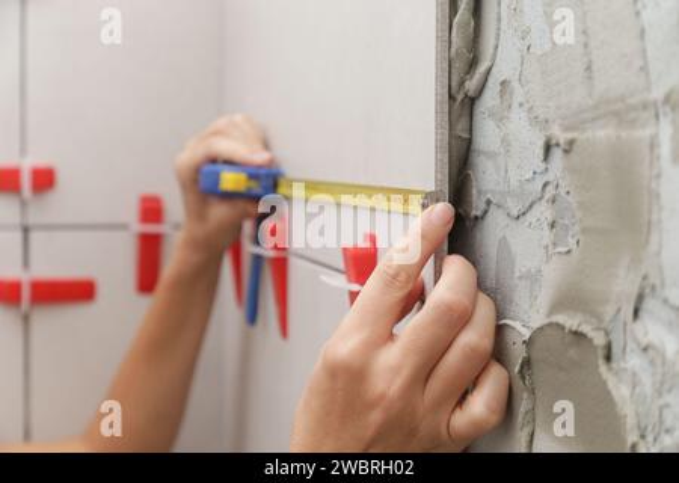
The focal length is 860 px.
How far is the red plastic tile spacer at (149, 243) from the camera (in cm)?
117.0
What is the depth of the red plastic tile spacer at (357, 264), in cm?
65.7
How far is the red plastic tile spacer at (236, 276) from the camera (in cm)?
114.1
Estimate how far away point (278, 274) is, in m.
0.940
